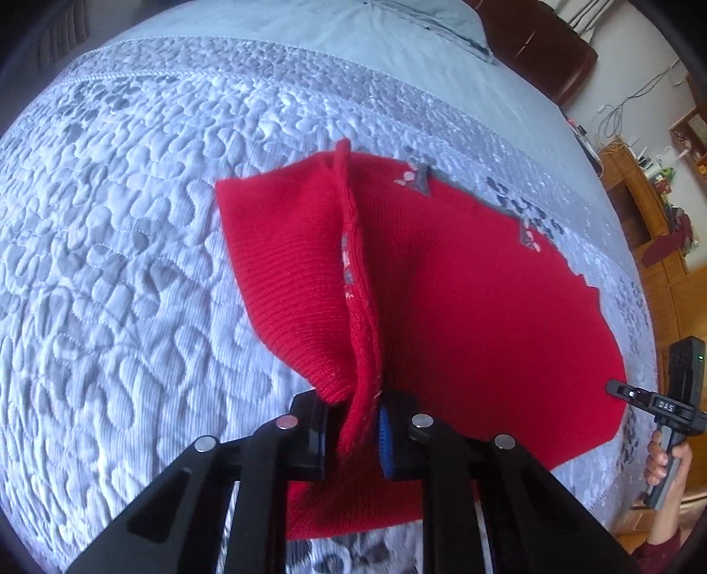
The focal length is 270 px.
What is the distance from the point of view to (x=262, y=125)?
0.199 meters

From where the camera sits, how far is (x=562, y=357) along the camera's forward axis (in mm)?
210

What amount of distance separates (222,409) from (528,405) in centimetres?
21.8

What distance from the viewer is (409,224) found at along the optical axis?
189mm

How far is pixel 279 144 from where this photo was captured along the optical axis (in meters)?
0.199

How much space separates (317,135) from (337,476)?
25.8 centimetres

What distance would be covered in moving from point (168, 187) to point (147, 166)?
3.4 centimetres

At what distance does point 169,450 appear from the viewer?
0.102 metres

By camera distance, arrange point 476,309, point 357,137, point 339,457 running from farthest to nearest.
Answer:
point 357,137 > point 476,309 > point 339,457

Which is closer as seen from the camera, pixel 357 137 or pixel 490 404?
pixel 490 404

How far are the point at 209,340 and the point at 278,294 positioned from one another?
62mm

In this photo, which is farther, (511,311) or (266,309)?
(511,311)

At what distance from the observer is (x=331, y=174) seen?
0.173 m

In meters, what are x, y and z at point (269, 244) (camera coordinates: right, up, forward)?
(-0.040, 0.027, 0.125)

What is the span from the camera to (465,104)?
0.393 m

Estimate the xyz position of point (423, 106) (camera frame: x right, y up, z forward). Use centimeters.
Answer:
(10.9, 29.8, 32.8)

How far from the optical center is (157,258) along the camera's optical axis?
136 millimetres
